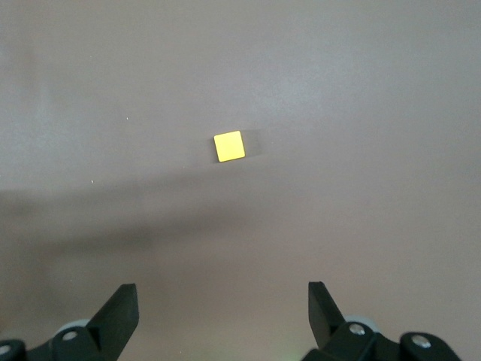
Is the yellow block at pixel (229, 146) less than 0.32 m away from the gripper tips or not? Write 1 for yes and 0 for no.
0
